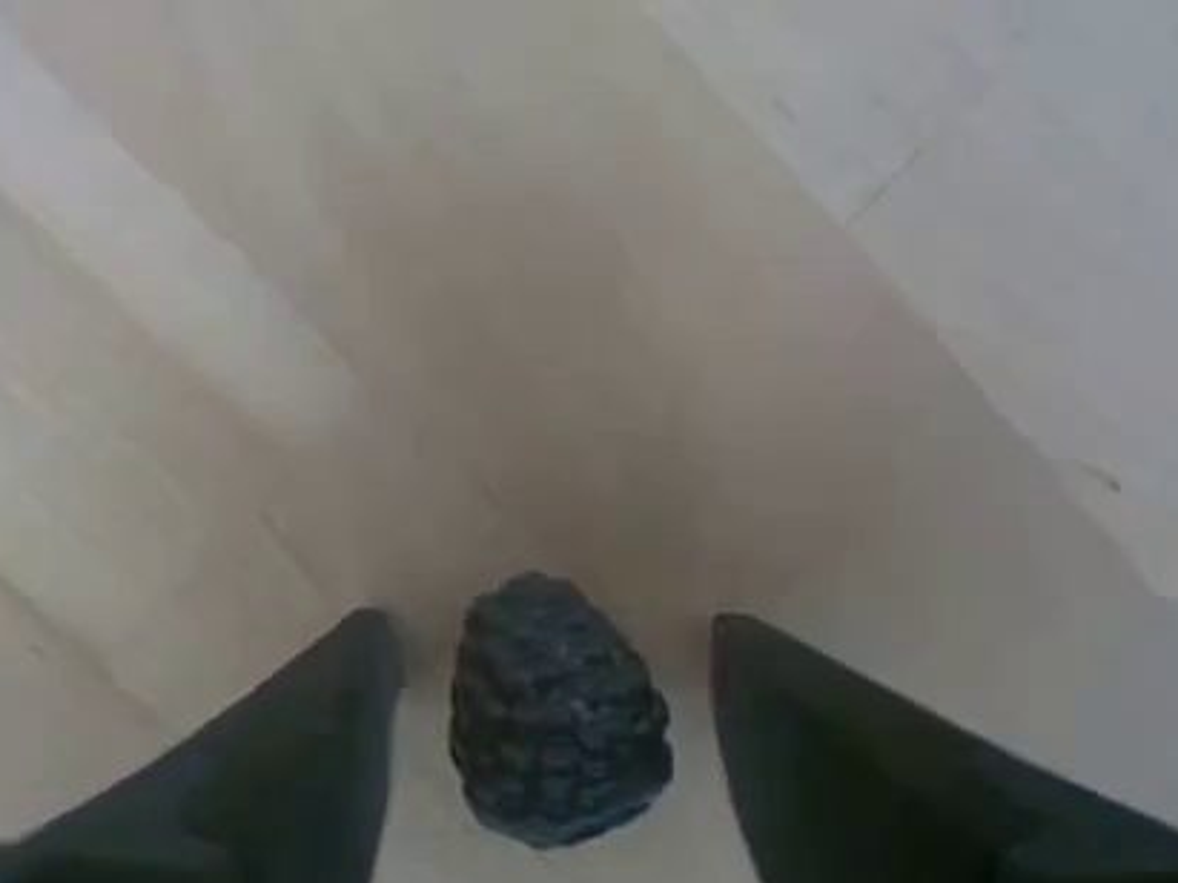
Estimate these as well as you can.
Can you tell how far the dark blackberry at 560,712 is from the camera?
7.7 centimeters.

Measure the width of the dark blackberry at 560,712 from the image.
1.8 centimeters.

